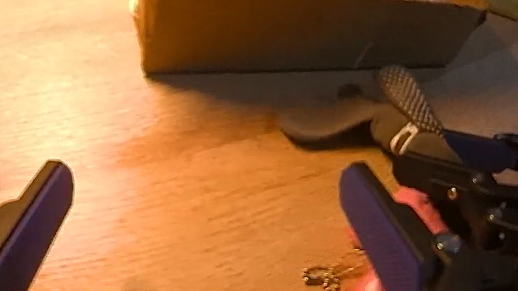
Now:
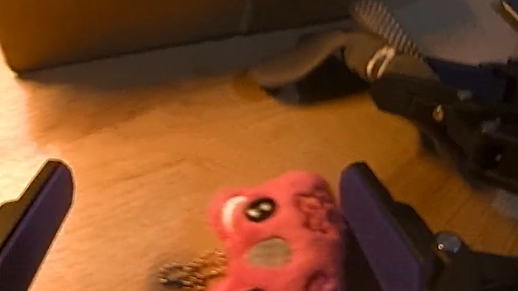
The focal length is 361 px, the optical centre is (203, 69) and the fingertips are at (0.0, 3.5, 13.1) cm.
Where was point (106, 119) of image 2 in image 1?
[245, 130]
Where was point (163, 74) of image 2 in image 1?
[291, 96]
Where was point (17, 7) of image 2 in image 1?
[174, 10]
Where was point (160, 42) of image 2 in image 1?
[288, 65]
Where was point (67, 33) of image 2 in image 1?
[205, 43]
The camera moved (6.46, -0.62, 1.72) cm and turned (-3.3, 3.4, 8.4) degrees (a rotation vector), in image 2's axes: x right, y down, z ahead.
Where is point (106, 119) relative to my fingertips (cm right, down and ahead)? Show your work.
Same point in image 1: (245, 130)
Lens distortion: small
Without the rotation = (245, 130) rotated by (3.3, -3.4, -8.4) degrees = (230, 103)
Shift in x = 230 − 106 = 124 px
Pixels from centre = 230 − 203 = 27 px
Depth = (focal length × move right − pixels from centre × move ahead) ÷ shift = (361 × 6.46 − 27 × 1.72) ÷ 124 = (2332.06 − 46.44) ÷ 124 = 2285.62 ÷ 124 = 18.4 cm
Right of the camera ≈ -5.1 cm
Down from the camera ≈ 2.6 cm
Offset = (right, down, depth) − fingertips = (-5.1, 2.6, 18.4) − (0.0, 3.5, 13.1) = (-5.1, -0.9, 5.3) cm
Between the fingers? no
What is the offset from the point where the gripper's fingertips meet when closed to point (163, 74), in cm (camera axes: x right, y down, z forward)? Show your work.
Same point in image 1: (291, 96)
Lens distortion: small
Without the rotation = (291, 96) rotated by (3.3, -3.4, -8.4) degrees = (270, 64)
Shift in x = 270 − 163 = 107 px
Pixels from centre = 270 − 203 = 67 px
Depth = (focal length × move right − pixels from centre × move ahead) ÷ shift = (361 × 6.46 − 67 × 1.72) ÷ 107 = (2332.06 − 115.24) ÷ 107 = 2216.82 ÷ 107 = 20.7 cm
Right of the camera = (x − centre x) × depth ÷ focal length = (163 − 203) × 20.7 ÷ 361 = -2.3 cm
Down from the camera = (y − centre y) × depth ÷ focal length = (74 − 69) × 20.7 ÷ 361 = 0.3 cm
Offset = (right, down, depth) − fingertips = (-2.3, 0.3, 20.7) − (0.0, 3.5, 13.1) = (-2.3, -3.2, 7.6) cm
Between the fingers? no
